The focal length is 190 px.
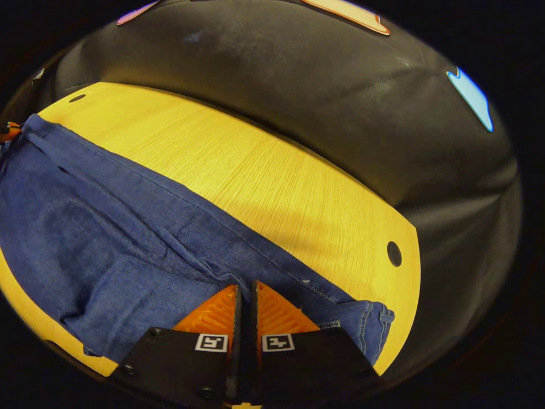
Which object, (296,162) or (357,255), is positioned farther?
(296,162)

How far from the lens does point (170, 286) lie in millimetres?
114

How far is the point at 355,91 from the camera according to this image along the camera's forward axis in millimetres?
187

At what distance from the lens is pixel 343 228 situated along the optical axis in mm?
233

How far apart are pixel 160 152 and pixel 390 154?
34.7 centimetres

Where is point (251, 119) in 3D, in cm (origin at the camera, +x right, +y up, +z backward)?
(-3.6, 18.7, -31.3)

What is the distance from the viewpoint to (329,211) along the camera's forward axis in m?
0.24

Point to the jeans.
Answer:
(103, 227)

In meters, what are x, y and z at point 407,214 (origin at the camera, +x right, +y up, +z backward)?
(0.333, -0.024, -0.355)

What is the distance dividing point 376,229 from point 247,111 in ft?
1.07

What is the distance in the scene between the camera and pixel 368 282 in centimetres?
19.5

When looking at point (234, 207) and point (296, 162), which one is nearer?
point (234, 207)

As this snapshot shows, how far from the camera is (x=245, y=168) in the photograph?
8.97 inches

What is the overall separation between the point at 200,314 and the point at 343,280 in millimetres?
162

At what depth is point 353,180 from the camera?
33.4cm

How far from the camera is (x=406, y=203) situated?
0.33 m

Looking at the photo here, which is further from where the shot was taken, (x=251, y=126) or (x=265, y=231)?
(x=251, y=126)

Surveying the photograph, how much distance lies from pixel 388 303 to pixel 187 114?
475 mm
